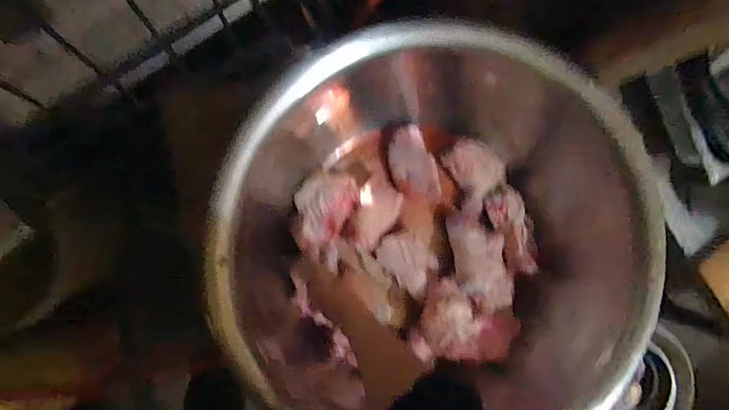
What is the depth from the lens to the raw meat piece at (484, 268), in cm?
65.7
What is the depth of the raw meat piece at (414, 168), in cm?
66.5
